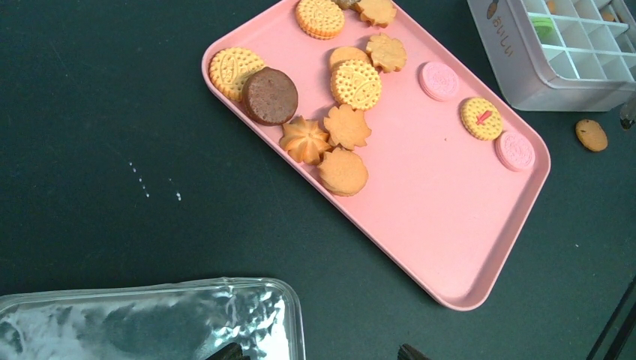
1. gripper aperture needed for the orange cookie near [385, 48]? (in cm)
4
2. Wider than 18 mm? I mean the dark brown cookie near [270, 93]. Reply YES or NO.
YES
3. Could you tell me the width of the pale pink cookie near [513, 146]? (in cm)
4
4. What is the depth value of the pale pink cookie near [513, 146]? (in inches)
13
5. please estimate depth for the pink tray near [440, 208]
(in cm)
29
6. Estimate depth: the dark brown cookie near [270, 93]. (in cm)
25
